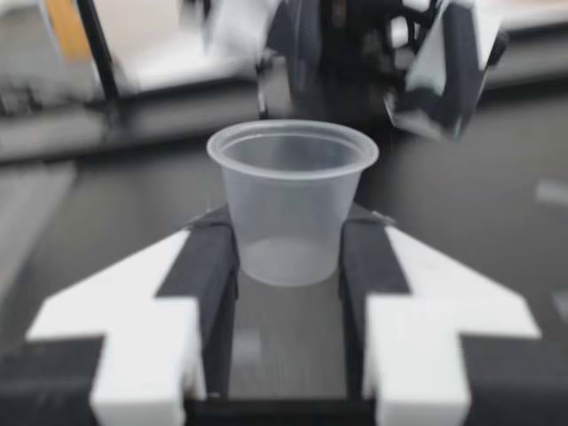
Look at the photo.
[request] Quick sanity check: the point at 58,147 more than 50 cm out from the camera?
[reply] Yep
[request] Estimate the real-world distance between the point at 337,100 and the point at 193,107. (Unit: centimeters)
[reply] That's roughly 23.1 cm.
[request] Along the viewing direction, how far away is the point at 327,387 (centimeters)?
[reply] Around 32.7 cm.
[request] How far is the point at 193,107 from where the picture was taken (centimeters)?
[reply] It's 78.0 cm away.
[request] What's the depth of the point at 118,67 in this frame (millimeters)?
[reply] Roughly 818 mm from the viewpoint.
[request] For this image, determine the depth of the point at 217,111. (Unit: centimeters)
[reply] The point at 217,111 sits about 75.4 cm away.
